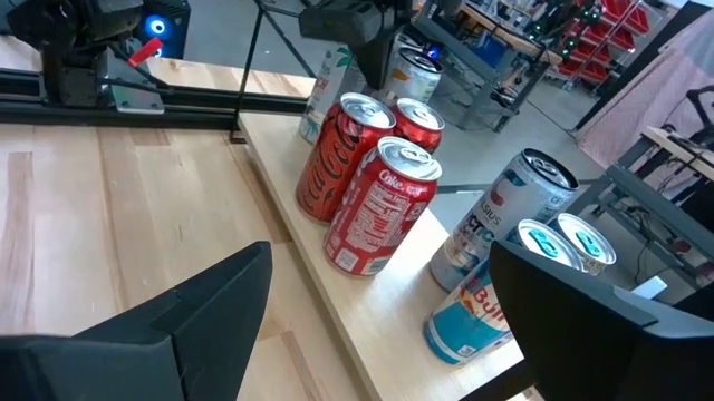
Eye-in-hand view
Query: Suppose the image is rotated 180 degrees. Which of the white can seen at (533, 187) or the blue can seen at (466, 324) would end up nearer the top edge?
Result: The blue can
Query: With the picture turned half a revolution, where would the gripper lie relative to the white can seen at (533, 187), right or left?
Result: Right
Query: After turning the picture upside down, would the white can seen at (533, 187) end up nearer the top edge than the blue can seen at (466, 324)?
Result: No
